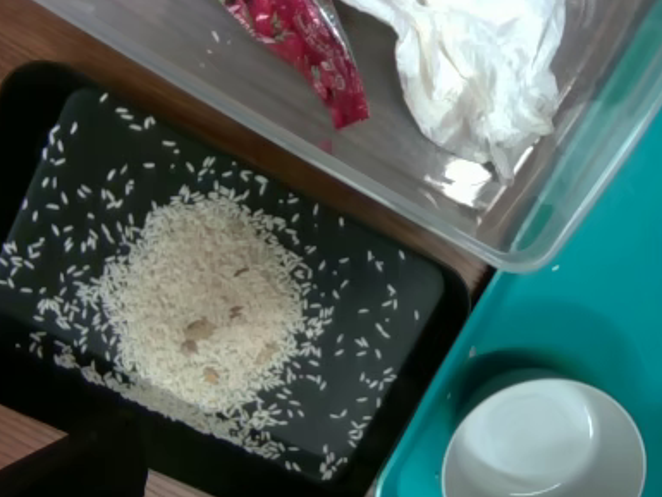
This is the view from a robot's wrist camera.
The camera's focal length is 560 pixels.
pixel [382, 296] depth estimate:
35.6 cm
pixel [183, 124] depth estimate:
35.0 cm
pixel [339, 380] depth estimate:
36.9 cm
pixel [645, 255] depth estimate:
33.1 cm
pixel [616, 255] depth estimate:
33.2 cm
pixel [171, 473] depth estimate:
38.3 cm
